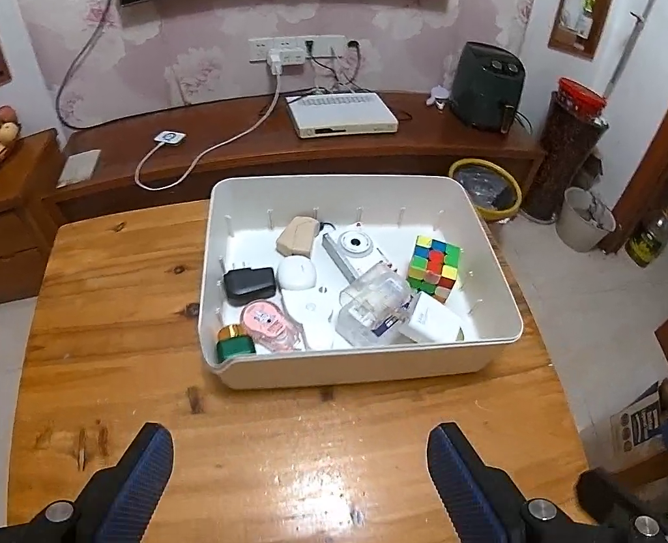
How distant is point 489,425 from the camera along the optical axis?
0.378 m

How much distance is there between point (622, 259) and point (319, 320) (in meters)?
1.787

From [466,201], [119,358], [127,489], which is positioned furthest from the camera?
[466,201]

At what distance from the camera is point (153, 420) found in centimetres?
35.2

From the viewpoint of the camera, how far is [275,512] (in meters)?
0.310

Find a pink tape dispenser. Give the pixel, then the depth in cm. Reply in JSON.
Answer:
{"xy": [266, 321], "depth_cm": 41.6}

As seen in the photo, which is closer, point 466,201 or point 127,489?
point 127,489

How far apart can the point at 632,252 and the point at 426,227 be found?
1.634 m

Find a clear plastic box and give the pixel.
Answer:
(373,304)

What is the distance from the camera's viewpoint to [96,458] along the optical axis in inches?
12.45

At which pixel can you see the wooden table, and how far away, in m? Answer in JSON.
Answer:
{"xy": [295, 506], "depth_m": 0.315}

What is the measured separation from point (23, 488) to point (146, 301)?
0.877 ft

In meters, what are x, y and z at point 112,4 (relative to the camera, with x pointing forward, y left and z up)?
(0.923, 0.661, 0.883)

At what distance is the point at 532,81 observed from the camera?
1370 mm

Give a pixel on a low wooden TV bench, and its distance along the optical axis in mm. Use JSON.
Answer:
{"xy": [295, 148], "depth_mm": 1140}

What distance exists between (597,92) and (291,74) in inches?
51.34

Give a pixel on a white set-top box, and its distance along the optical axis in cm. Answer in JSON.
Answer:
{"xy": [340, 115], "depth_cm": 120.7}

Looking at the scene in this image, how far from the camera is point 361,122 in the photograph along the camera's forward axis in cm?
118.2

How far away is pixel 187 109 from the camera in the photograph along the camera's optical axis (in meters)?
1.283

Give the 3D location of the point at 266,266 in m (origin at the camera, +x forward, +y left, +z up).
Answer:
(0.484, 0.081, 0.006)

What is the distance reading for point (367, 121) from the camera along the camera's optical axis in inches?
46.78

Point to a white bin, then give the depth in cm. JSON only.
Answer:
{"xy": [360, 366], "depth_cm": 35.3}

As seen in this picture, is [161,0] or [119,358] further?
[161,0]
